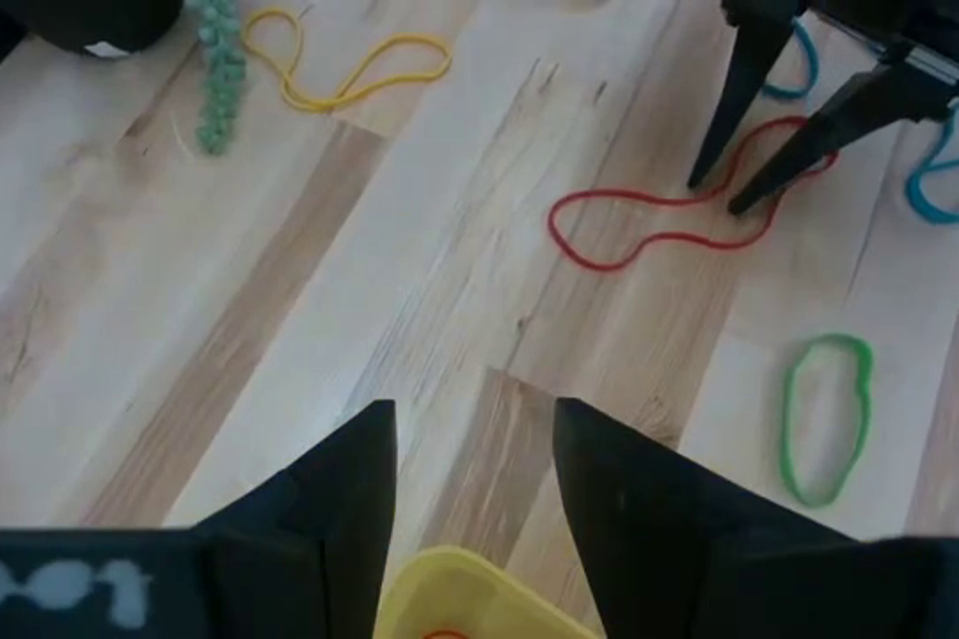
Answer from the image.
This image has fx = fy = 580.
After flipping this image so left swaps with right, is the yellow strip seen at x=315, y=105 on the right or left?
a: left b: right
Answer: b: right
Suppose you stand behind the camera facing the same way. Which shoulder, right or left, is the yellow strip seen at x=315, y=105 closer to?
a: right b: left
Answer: b: left
